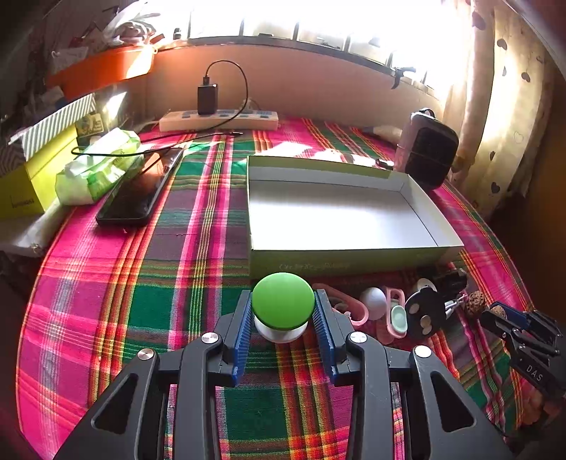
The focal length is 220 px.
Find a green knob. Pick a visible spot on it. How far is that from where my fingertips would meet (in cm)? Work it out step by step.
Where the fingertips would meet: at (282, 297), depth ≈ 13.1 cm
Green knob: at (283, 299), depth ≈ 10.8 cm
Ahead = object depth − fingertip depth = 10.8 − 13.1 = -2.3 cm
Right of the fingertips ≈ 0.1 cm
Down from the fingertips ≈ -0.5 cm
Straight-line distance = √(ahead² + right² + down²) = √((-2.3)² + 0.1² + (-0.5)²) = 2.4 cm
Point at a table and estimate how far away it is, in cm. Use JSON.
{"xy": [106, 301], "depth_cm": 13.2}
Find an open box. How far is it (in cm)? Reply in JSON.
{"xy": [340, 209], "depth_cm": 24.9}
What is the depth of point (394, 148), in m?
0.489
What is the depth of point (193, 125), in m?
0.372
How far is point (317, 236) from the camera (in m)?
0.213
